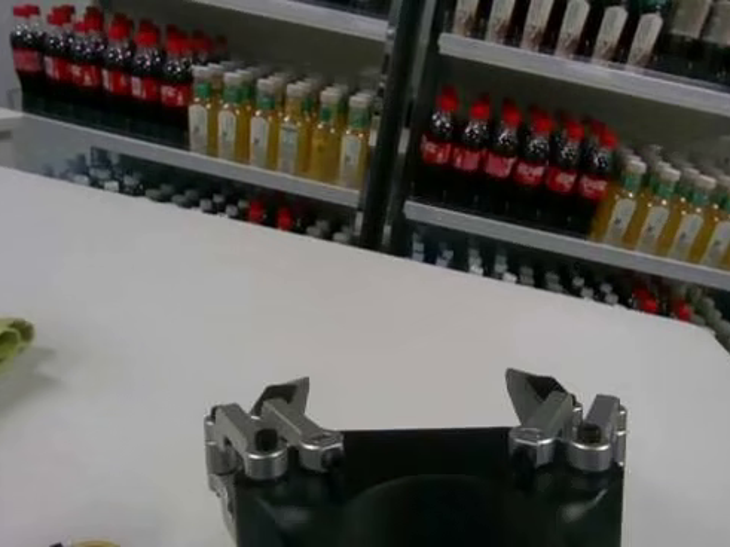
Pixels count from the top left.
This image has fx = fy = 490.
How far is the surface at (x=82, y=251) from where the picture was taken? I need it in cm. Around 52.9 cm.
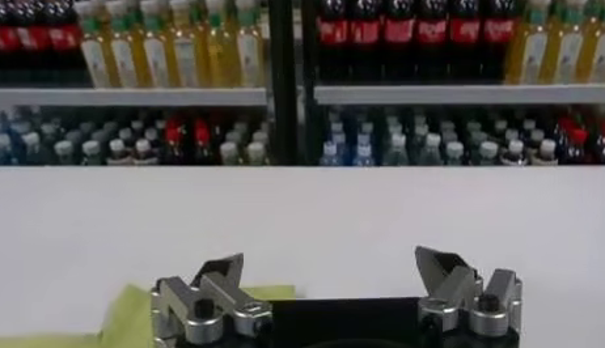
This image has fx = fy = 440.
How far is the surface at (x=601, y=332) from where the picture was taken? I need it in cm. Around 29.0 cm.
